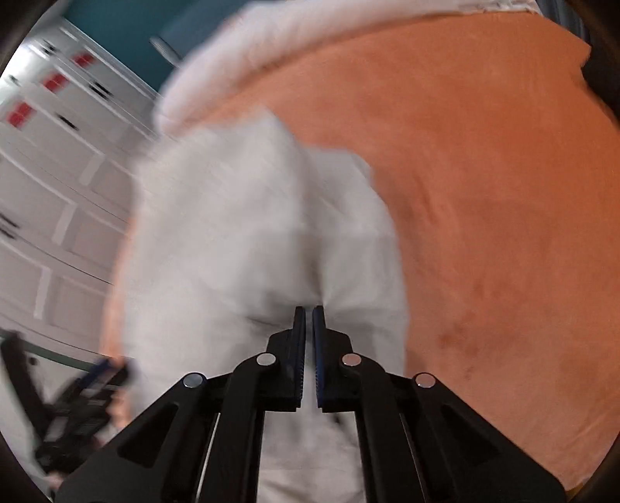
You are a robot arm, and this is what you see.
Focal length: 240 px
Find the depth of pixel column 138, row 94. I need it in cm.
127.8 centimeters, roughly.

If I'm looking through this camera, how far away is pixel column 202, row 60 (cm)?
Somewhere near 59.0 centimeters.

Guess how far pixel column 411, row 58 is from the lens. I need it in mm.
Close to 289 millimeters.

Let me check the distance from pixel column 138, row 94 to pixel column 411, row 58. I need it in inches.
Around 84.2 inches, point to point.

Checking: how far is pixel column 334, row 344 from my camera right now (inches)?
Estimated at 3.5 inches.

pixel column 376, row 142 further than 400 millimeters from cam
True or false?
false

